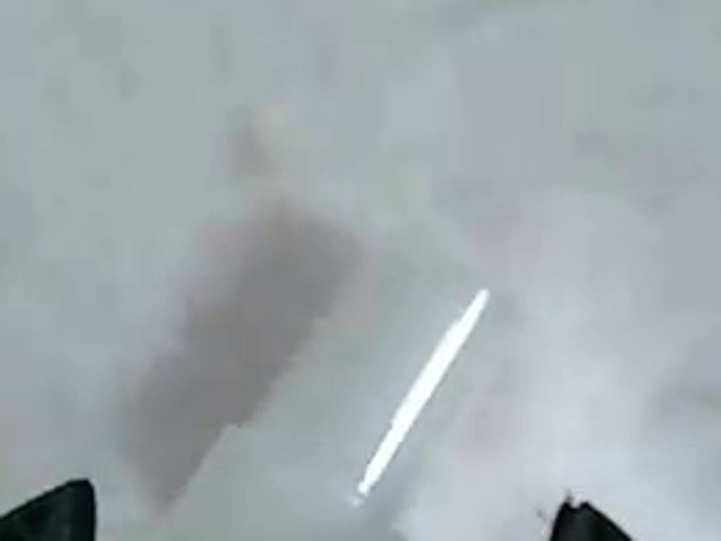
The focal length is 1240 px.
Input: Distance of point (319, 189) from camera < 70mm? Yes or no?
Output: no
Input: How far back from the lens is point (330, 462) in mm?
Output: 146
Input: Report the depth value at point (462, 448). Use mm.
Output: 164
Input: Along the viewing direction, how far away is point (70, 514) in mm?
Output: 126
